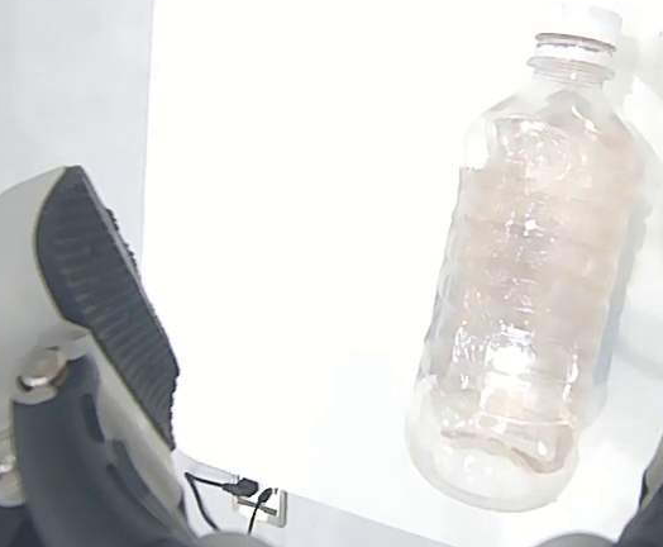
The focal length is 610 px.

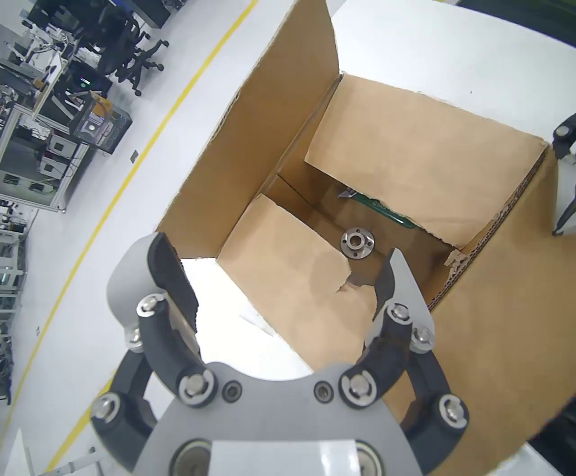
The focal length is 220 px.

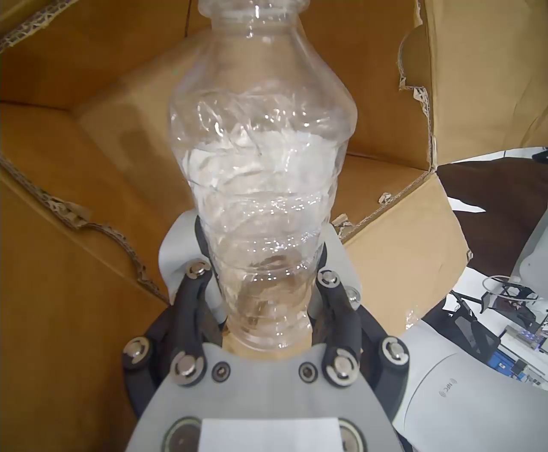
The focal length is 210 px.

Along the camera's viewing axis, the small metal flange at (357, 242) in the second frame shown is 379 mm out.
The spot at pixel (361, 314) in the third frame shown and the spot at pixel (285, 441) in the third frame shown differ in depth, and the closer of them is the spot at pixel (285, 441) in the third frame shown.
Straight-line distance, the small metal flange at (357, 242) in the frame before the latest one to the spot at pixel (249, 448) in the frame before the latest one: 361 mm.
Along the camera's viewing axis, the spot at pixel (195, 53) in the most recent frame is 224 mm out.
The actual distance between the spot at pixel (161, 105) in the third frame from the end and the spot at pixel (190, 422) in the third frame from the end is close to 178 mm.
